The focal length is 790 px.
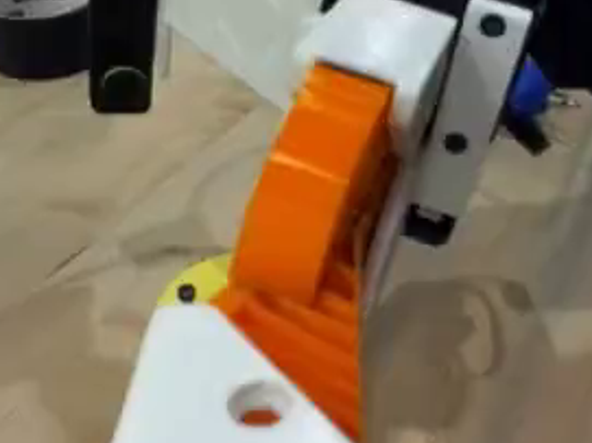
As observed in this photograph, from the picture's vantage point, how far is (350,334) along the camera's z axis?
15.5 centimetres

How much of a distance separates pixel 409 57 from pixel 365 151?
34mm

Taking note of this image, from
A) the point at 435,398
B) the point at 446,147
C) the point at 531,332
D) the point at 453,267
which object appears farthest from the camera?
the point at 453,267

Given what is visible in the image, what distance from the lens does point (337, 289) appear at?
16.9 cm

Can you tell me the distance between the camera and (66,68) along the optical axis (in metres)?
0.613

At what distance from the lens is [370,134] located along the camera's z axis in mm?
167

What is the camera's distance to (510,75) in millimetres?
219

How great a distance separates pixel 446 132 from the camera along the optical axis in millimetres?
233

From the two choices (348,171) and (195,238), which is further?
(195,238)

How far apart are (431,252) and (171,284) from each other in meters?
0.145

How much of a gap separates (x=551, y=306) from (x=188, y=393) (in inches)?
12.43

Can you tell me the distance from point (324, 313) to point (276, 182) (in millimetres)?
28

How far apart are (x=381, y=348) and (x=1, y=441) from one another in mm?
173

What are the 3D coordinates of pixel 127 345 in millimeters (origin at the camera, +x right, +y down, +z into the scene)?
(-80, 60, 392)

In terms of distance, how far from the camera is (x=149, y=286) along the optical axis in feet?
1.396

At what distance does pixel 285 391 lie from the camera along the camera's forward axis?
153 mm

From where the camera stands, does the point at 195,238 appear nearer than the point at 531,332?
No

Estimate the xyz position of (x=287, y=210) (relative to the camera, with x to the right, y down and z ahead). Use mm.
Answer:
(-2, -2, 161)

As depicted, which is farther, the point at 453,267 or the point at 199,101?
the point at 199,101

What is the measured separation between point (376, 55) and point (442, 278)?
10.31 inches

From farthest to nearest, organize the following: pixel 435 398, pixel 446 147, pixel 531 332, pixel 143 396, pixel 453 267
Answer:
pixel 453 267 → pixel 531 332 → pixel 435 398 → pixel 446 147 → pixel 143 396

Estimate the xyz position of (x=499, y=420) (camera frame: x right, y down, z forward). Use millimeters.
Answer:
(91, 89, 352)

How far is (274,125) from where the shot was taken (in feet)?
1.835
